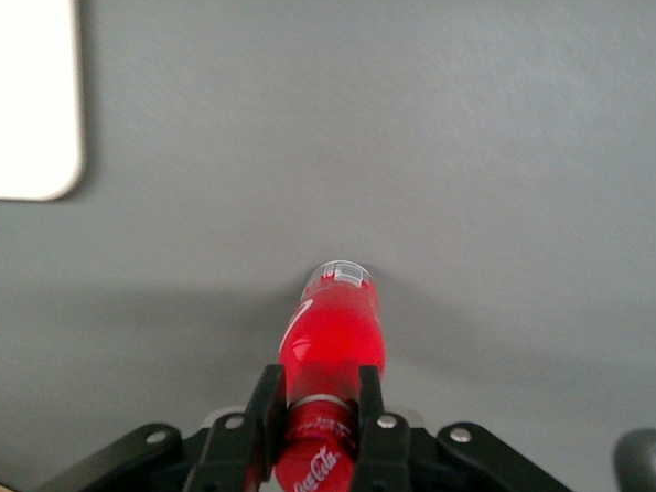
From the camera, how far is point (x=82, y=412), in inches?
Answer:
I'd estimate 14.0 in.
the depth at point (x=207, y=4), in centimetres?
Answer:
It's roughly 30.7 cm from the lens.
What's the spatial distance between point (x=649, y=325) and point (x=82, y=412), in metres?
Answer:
Roughly 0.457 m.
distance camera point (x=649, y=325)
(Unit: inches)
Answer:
Roughly 12.4 in.
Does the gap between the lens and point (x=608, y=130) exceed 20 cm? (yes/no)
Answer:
yes
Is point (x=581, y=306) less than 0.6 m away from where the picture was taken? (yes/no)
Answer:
yes
